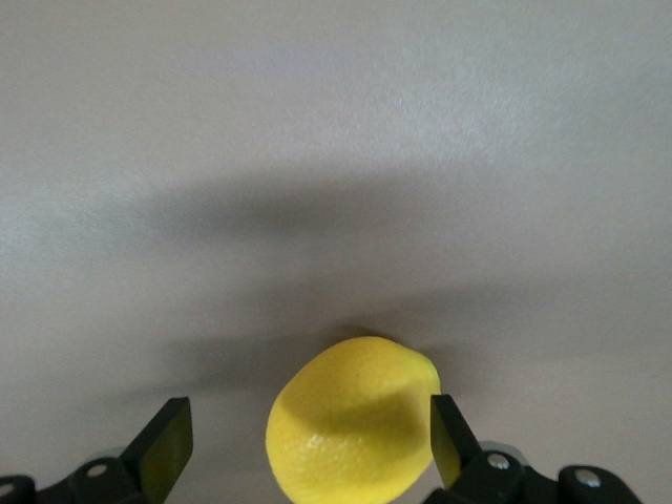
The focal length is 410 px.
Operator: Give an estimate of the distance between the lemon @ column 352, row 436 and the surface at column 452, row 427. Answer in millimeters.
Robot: about 36 mm
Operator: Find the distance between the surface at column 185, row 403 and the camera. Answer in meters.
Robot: about 0.144 m
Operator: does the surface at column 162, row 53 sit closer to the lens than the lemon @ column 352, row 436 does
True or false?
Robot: false
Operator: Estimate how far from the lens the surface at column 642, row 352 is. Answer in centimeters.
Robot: about 17.6 cm
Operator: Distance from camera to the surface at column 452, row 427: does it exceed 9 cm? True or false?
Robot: true
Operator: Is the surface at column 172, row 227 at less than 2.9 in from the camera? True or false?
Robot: false
